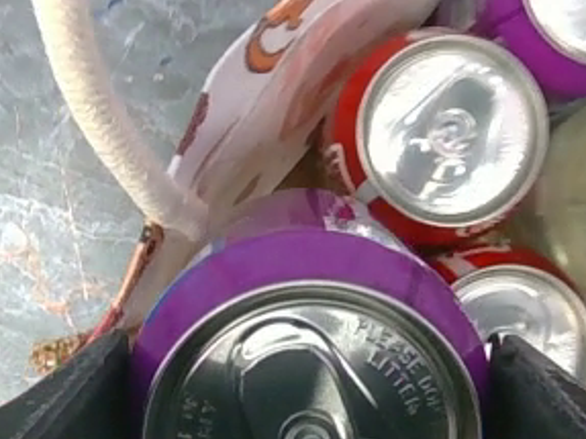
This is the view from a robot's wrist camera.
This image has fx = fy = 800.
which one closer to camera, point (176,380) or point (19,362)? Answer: point (176,380)
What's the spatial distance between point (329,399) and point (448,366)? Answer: approximately 0.019 m
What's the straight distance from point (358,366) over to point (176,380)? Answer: approximately 0.028 m
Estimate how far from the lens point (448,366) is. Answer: approximately 0.123 m
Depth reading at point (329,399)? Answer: approximately 0.122 m
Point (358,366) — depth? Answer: approximately 0.122 m
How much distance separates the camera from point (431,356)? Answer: approximately 0.123 m
